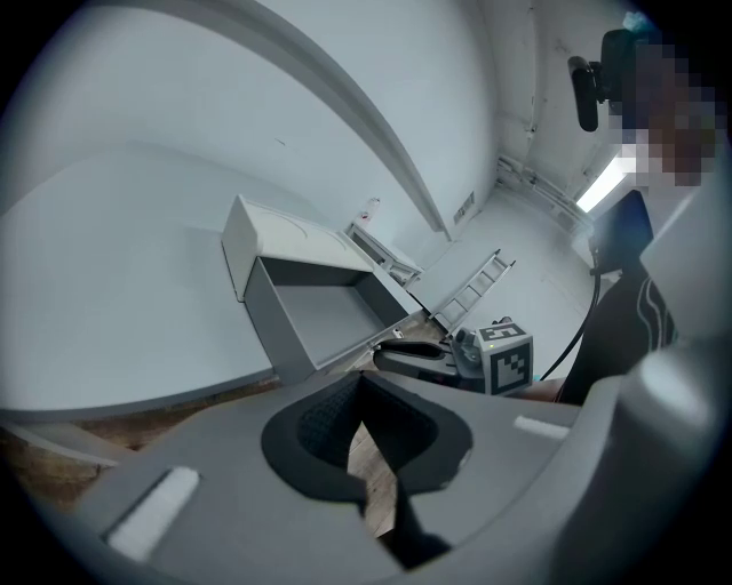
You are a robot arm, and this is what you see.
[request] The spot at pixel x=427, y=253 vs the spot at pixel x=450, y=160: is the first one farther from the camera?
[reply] Yes
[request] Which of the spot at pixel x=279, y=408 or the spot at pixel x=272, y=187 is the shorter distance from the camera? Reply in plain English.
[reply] The spot at pixel x=279, y=408, by the look of it.
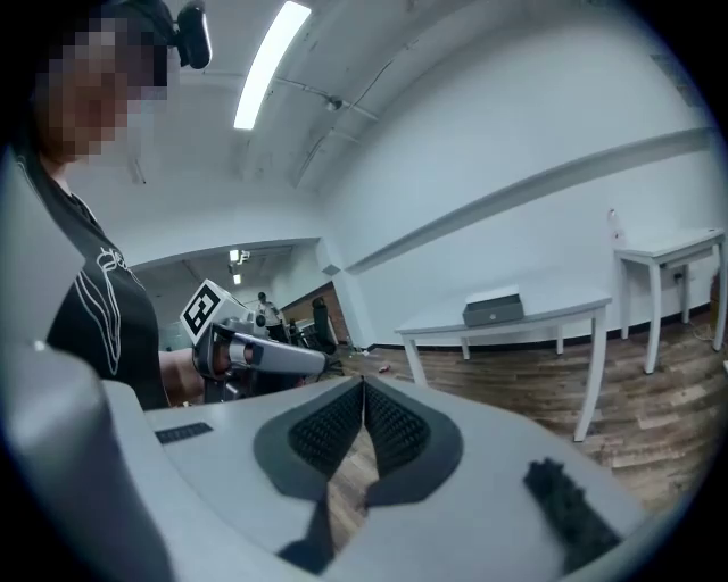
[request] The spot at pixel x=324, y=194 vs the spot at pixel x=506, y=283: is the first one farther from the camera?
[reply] Yes
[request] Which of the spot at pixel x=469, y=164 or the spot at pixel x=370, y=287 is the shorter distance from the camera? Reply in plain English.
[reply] The spot at pixel x=469, y=164, by the look of it.
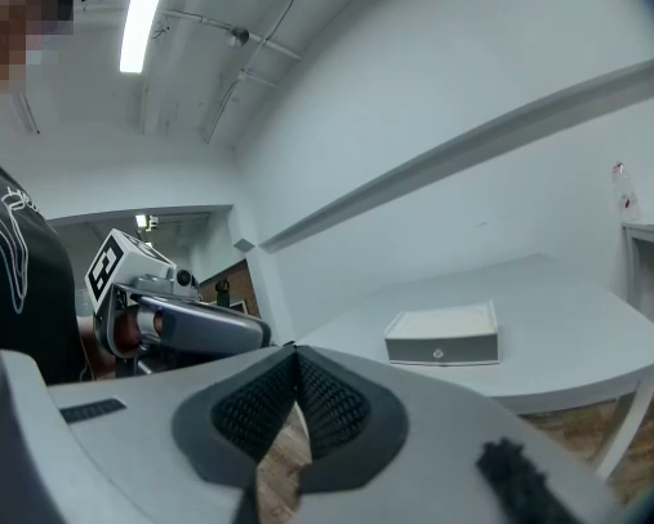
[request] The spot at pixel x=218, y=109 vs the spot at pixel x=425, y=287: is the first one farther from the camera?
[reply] Yes
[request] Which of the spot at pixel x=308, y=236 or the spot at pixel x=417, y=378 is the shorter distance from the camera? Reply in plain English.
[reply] The spot at pixel x=417, y=378, by the look of it.
